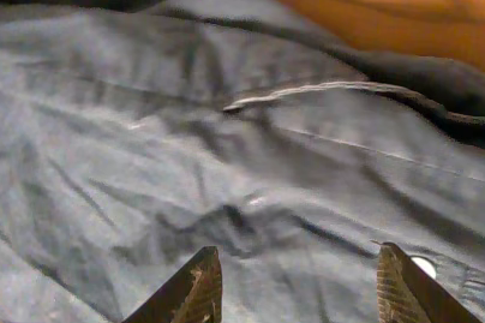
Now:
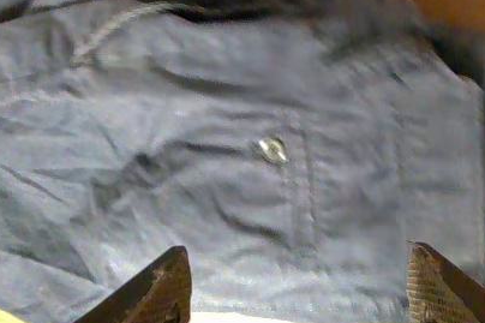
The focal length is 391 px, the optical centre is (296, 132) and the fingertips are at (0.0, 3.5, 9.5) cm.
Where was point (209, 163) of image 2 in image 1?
[326, 256]
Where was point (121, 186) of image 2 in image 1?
[198, 238]
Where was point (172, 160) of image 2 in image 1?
[275, 231]
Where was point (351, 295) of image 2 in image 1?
out of view
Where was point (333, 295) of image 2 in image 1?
out of view
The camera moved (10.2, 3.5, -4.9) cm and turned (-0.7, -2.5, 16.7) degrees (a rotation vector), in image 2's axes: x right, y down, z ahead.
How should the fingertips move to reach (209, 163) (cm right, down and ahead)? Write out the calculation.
Match in image 1: (326, 256)
Lens distortion: small
With the camera's turn undone = (326, 256) rotated by (0.7, 2.5, -16.7) degrees = (377, 235)
Disparity in x = 377 - 209 = 168 px
Pixels from centre = 377 - 296 = 81 px
Depth = (focal length × move right - pixels from centre × move ahead) / disparity = (391 × 10.2 - 81 × (-4.9)) / 168 = (3988.2 - (-396.9)) / 168 = 4385.1 / 168 = 26.1 cm
Right of the camera = (x - centre x) × depth / focal length = (209 - 296) × 26.1 / 391 = -5.8 cm
Down from the camera = (y - centre y) × depth / focal length = (163 - 132) × 26.1 / 391 = 2.1 cm
From the fingertips = (right, down, depth) - fingertips = (-5.8, 2.1, 26.1) - (0.0, 3.5, 9.5) = (-5.8, -1.4, 16.6) cm
Between the fingers? no
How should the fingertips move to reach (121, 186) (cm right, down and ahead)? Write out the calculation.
Match in image 1: (198, 238)
Lens distortion: small
With the camera's turn undone = (198, 238) rotated by (0.7, 2.5, -16.7) degrees = (249, 253)
Disparity in x = 249 - 121 = 128 px
Pixels from centre = 249 - 296 = -47 px
Depth = (focal length × move right - pixels from centre × move ahead) / disparity = (391 × 10.2 - (-47) × (-4.9)) / 128 = (3988.2 - 230.3) / 128 = 3757.9 / 128 = 29.4 cm
Right of the camera = (x - centre x) × depth / focal length = (121 - 296) × 29.4 / 391 = -13.2 cm
Down from the camera = (y - centre y) × depth / focal length = (186 - 132) × 29.4 / 391 = 4.1 cm
From the fingertips = (right, down, depth) - fingertips = (-13.2, 4.1, 29.4) - (0.0, 3.5, 9.5) = (-13.2, 0.6, 19.9) cm
Between the fingers? no
